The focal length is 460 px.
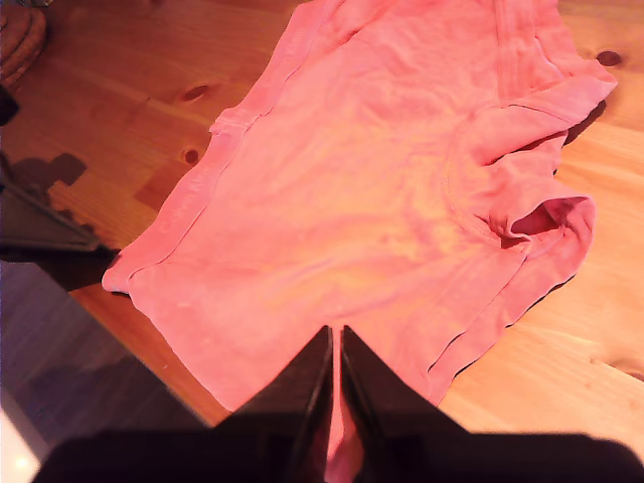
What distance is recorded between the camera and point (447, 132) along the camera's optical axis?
31.3cm

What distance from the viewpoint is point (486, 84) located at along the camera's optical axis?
32.8cm

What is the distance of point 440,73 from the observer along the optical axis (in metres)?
0.348

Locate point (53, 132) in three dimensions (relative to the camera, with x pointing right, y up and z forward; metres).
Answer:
(-0.283, 0.113, 0.476)

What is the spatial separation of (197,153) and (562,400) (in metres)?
0.316

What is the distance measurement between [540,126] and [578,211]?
0.209ft

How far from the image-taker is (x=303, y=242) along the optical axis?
0.299 metres

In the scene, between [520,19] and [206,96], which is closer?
[520,19]

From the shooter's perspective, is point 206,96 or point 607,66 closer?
point 607,66

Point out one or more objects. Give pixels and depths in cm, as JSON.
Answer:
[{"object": "underwear", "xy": [383, 181], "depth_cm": 30.2}]

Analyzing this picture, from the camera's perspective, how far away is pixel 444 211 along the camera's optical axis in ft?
0.907

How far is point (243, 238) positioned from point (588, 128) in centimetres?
23.2

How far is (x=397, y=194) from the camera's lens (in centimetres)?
29.3

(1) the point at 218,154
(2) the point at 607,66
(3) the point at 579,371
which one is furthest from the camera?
(1) the point at 218,154

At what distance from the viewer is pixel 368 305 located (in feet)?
0.851

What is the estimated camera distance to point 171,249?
1.079ft

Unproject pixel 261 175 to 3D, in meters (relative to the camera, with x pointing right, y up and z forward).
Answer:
(-0.050, 0.049, 0.343)

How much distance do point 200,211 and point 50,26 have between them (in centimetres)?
48.5
